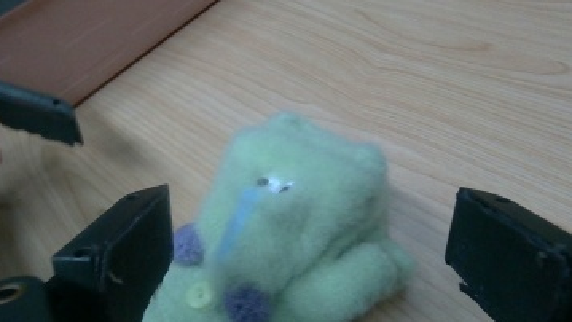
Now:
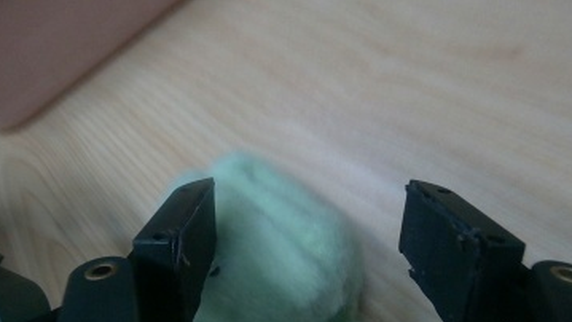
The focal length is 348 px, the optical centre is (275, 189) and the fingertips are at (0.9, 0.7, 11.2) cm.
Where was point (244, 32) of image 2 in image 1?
[258, 37]
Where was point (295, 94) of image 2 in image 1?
[311, 83]
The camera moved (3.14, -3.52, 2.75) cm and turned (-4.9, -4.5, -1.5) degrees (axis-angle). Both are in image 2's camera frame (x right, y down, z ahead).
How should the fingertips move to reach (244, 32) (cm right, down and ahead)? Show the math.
Same point in image 1: (258, 37)
Lens distortion: small
Corrected for the turn = (258, 37) rotated by (4.9, 4.5, 1.5) degrees = (290, 0)
Parallax in x = 290 - 244 = 46 px
Pixels from centre = 290 - 275 = 15 px
Depth = (focal length × move right - pixels from centre × move ahead) / parallax = (348 × 3.14 - 15 × 2.75) / 46 = (1092.72 - 41.25) / 46 = 1051.47 / 46 = 22.9 cm
Right of the camera = (x - centre x) × depth / focal length = (244 - 275) × 22.9 / 348 = -2.0 cm
Down from the camera = (y - centre y) × depth / focal length = (32 - 189) × 22.9 / 348 = -10.3 cm
Offset = (right, down, depth) - fingertips = (-2.0, -10.3, 22.9) - (0.9, 0.7, 11.2) = (-2.9, -11.0, 11.7) cm
Is that point where the fingertips would close? no
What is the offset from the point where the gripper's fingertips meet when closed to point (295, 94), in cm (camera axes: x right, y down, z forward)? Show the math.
Same point in image 1: (311, 83)
Lens distortion: small
Corrected for the turn = (311, 83) rotated by (4.9, 4.5, 1.5) degrees = (344, 49)
Parallax in x = 344 - 295 = 49 px
Pixels from centre = 344 - 275 = 69 px
Depth = (focal length × move right - pixels from centre × move ahead) / parallax = (348 × 3.14 - 69 × 2.75) / 49 = (1092.72 - 189.75) / 49 = 902.97 / 49 = 18.4 cm
Right of the camera = (x - centre x) × depth / focal length = (295 - 275) × 18.4 / 348 = 1.1 cm
Down from the camera = (y - centre y) × depth / focal length = (94 - 189) × 18.4 / 348 = -5.0 cm
Offset = (right, down, depth) - fingertips = (1.1, -5.0, 18.4) - (0.9, 0.7, 11.2) = (0.2, -5.7, 7.2) cm
Is that point where the fingertips would close? no
